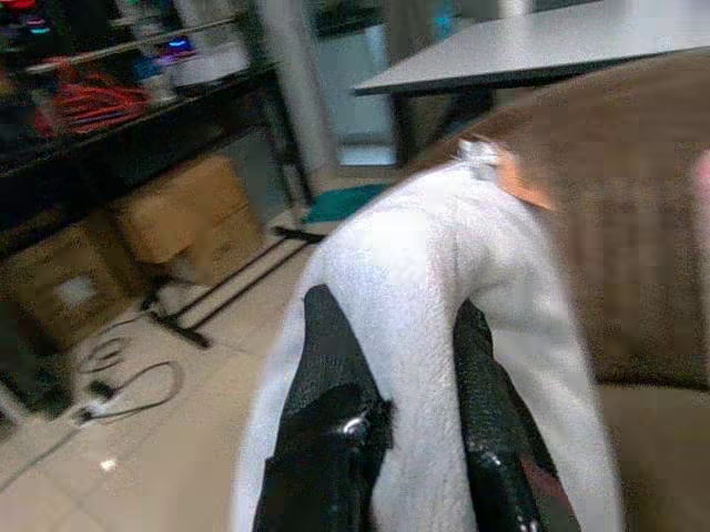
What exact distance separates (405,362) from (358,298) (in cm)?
1.2

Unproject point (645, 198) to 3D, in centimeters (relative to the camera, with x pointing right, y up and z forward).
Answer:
(32.2, 7.0, 50.3)

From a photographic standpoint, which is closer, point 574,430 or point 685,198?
point 574,430

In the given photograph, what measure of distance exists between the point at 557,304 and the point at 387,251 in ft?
0.261

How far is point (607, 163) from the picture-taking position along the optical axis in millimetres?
515

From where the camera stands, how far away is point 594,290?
534 mm

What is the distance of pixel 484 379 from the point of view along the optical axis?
6.3cm

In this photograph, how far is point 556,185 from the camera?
0.527 metres

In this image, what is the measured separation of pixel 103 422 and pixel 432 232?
4.627 ft

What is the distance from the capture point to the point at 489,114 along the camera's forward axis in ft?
1.948

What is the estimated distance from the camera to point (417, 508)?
5.5 cm

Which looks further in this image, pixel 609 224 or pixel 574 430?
pixel 609 224

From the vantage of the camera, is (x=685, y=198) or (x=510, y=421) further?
(x=685, y=198)

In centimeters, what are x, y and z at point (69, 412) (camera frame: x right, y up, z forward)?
(-81.9, -43.1, 128.0)

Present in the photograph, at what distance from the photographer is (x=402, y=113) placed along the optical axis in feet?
2.871

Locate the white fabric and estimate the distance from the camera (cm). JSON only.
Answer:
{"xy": [411, 287], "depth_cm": 6.5}

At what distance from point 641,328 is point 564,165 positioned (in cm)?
21.4

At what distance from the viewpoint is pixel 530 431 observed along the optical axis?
0.201ft
